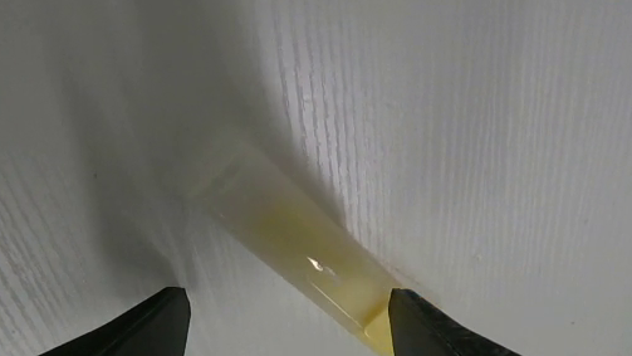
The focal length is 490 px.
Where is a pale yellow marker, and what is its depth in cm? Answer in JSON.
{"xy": [231, 179], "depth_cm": 13.9}
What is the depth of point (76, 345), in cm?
9.7
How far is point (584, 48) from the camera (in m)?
0.159
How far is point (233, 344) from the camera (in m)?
0.171
